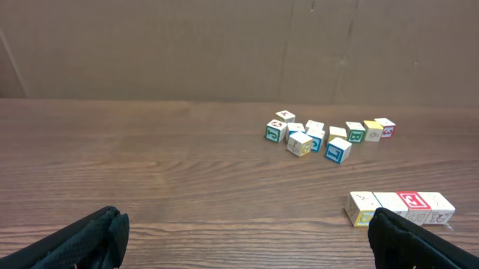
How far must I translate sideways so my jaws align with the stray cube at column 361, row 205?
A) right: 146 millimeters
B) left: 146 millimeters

A) right: 146 millimeters

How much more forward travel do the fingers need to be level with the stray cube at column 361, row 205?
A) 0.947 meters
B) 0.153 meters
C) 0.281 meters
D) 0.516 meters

B) 0.153 meters

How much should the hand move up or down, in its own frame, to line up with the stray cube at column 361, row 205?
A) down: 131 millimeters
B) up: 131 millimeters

A) down: 131 millimeters

